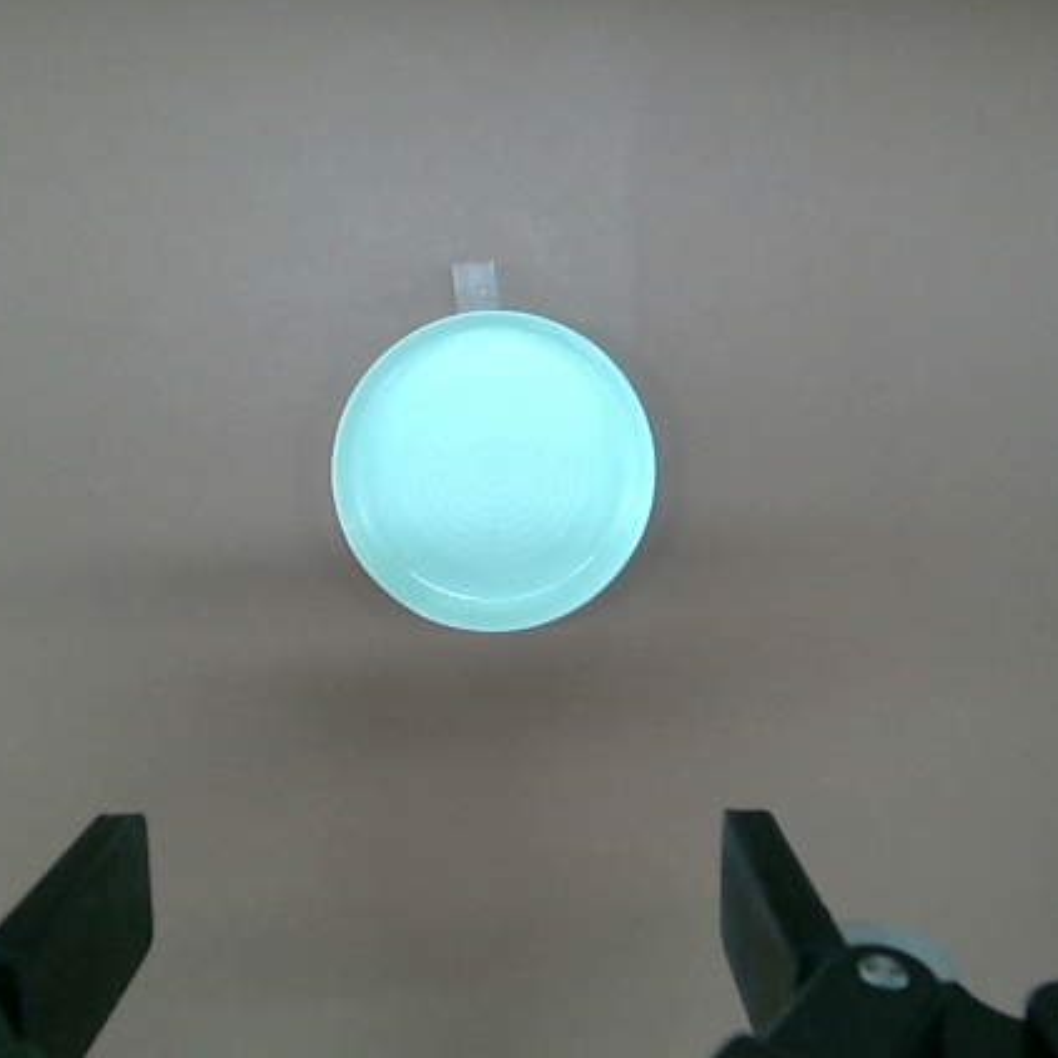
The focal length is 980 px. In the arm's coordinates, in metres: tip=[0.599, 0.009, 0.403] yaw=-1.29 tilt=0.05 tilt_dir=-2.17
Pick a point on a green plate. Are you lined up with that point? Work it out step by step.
Green plate: at (492, 450)
Spot straight below the gripper: (457, 484)
Error right in the picture: about 0.021 m
Error up in the picture: about 0.020 m
Picture right, in the arm's axes = (cos(yaw), sin(yaw)) = (cos(-1.29), sin(-1.29)) = (0.277, -0.961)
Picture up, in the arm's axes = (-sin(yaw), cos(yaw)) = (0.961, 0.277)
Move = error right * picture right + error up * picture up = 0.021 * (0.277, -0.961) + 0.020 * (0.961, 0.277) = (0.025, -0.015) m
Goal = tip + move = (0.599, 0.009) + (0.025, -0.015) = (0.624, -0.006) m
Distance to move = sqrt(0.025^2 + (-0.015)^2) = 0.029 m
Lined up (within 0.02 m)? 0.029 >= 0.02, so no
